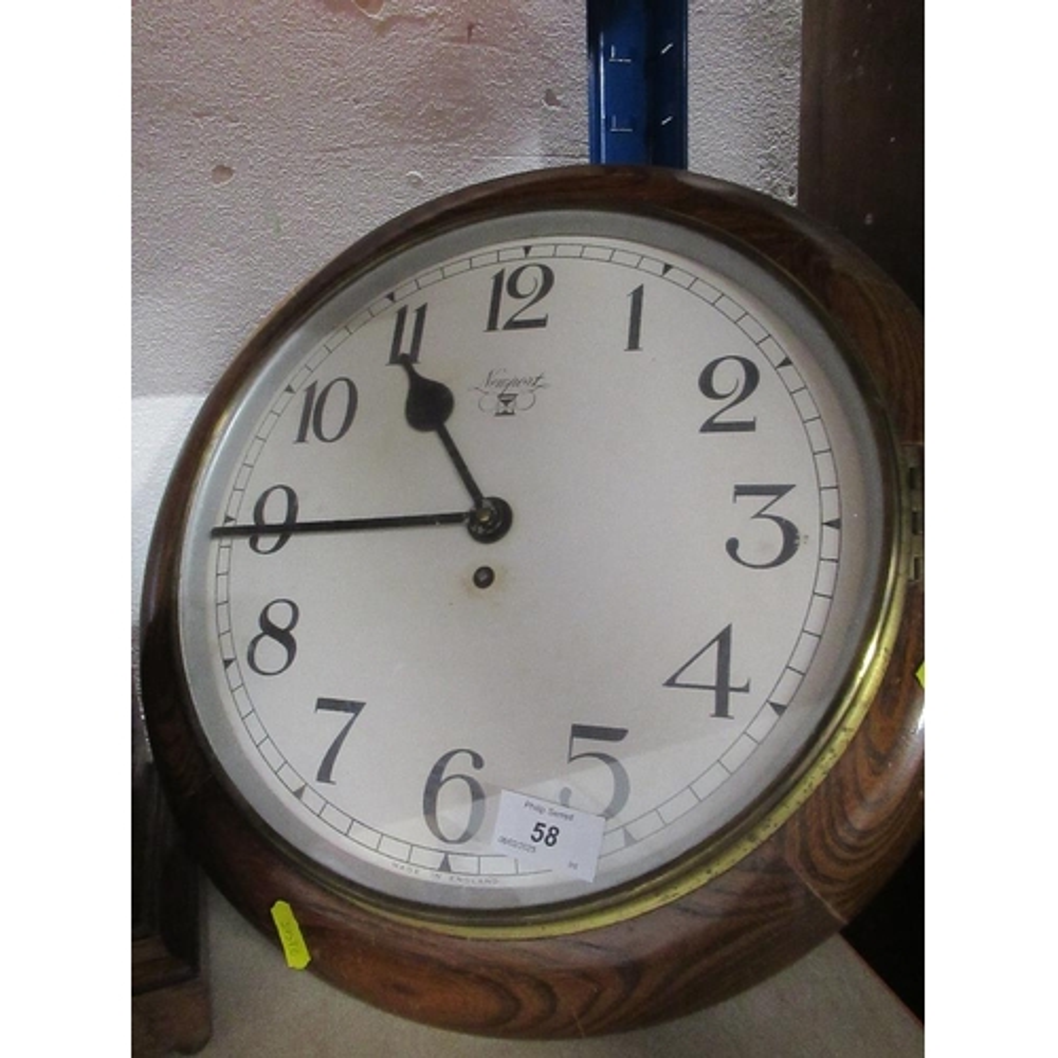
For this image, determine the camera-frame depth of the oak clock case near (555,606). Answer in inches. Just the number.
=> 23.9
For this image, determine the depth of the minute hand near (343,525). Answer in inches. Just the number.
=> 26.1
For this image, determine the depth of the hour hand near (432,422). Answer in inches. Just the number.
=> 26.1
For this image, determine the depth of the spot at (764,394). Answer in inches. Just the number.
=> 23.6
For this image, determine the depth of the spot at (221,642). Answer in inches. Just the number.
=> 26.3
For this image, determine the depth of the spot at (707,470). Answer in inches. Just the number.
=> 23.6
